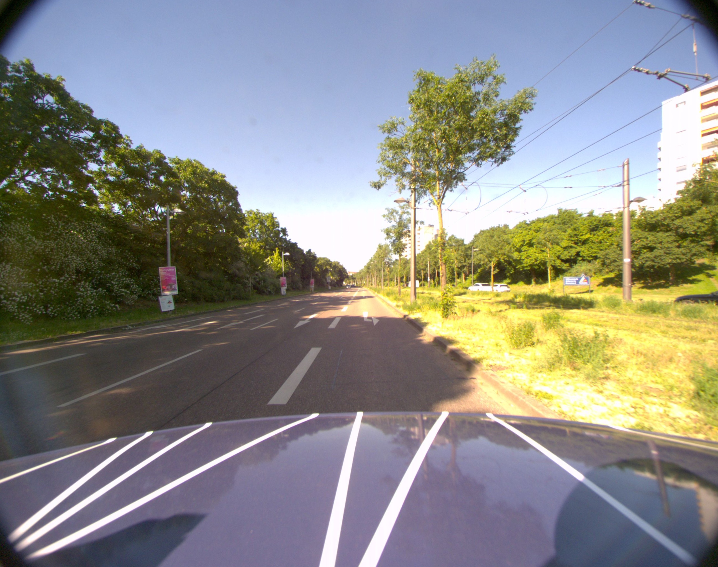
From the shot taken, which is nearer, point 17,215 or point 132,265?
point 17,215

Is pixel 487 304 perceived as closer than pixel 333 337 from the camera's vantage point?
No

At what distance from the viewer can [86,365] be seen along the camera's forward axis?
5.89 meters

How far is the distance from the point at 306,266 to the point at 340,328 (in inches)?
1669

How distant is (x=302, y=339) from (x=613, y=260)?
3865cm

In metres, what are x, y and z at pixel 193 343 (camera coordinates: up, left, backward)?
(-1.80, 5.19, -7.85)

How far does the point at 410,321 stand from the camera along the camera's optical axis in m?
10.2

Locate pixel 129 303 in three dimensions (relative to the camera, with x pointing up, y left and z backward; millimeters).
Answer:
(-1016, 13872, -15157)

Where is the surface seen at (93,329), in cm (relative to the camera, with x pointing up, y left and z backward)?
(-171, 1066, -1008)

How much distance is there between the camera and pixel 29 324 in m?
9.83

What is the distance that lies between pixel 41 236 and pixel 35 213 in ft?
10.2

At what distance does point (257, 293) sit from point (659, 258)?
141ft

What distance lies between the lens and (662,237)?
23120mm

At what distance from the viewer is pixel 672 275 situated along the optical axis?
2484cm

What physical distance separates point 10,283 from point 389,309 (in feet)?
58.2

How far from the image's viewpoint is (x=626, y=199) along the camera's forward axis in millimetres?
14258

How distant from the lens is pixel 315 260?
180 feet

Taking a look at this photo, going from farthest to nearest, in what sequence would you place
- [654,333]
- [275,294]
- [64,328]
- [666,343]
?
[275,294] > [64,328] > [654,333] > [666,343]

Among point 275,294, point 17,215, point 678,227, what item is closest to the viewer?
point 17,215

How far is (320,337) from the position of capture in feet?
27.1

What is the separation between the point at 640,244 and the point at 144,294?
135 feet

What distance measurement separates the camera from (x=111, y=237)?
16.0 metres

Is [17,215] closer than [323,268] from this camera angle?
Yes
